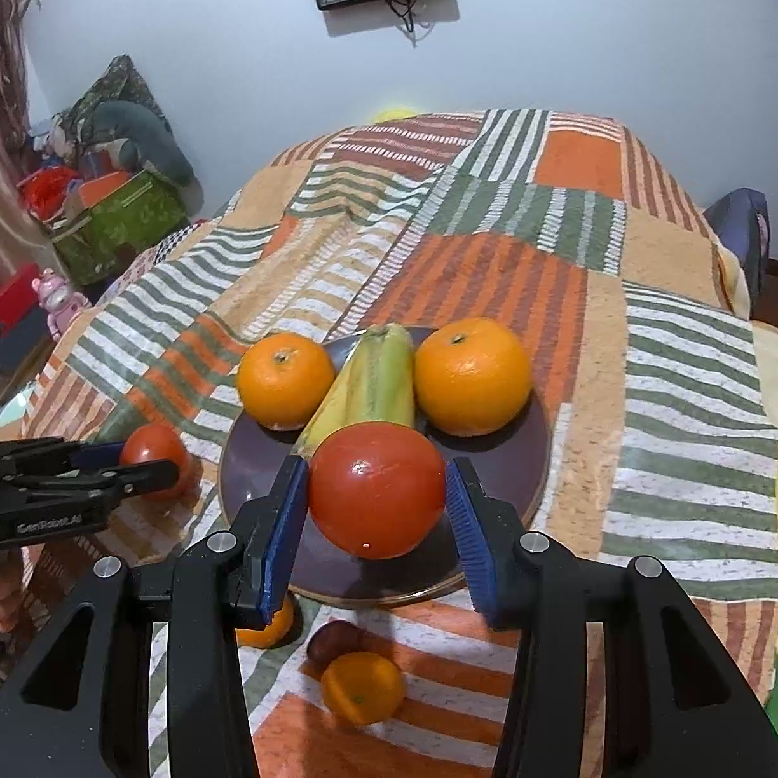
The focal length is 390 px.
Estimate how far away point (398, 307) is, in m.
0.312
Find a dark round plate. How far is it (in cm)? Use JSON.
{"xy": [510, 457], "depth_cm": 19.8}
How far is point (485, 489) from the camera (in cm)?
19.3
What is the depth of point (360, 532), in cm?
10.6
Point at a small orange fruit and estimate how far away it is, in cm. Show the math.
Position in the image: (284, 374)
Opposite edges: (255, 419), (307, 339)
Apparent size = sqrt((307 - 255)^2 + (419 - 339)^2) = 95 px
True size ≈ 5.9 cm
Depth = focal length * true size / apparent size = 390 * 5.9 / 95 = 24.2 cm
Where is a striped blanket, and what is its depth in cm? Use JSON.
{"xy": [542, 222], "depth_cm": 34.0}
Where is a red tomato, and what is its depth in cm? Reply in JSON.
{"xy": [376, 489], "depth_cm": 10.2}
